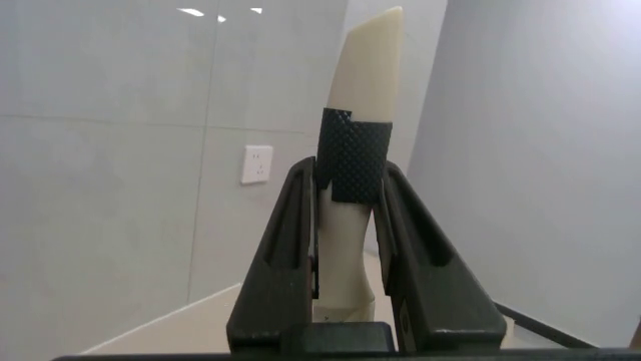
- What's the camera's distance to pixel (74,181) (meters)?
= 0.438
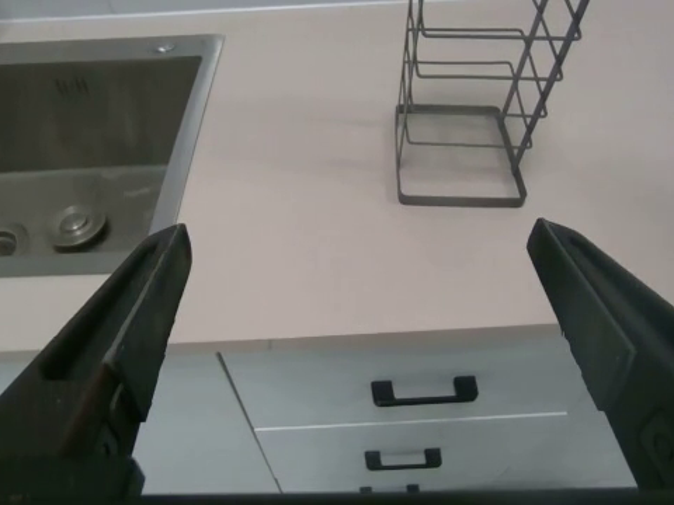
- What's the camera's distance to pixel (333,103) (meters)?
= 0.506
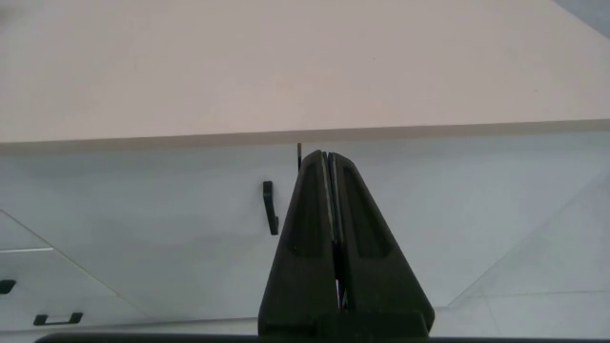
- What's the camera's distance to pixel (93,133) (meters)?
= 0.299
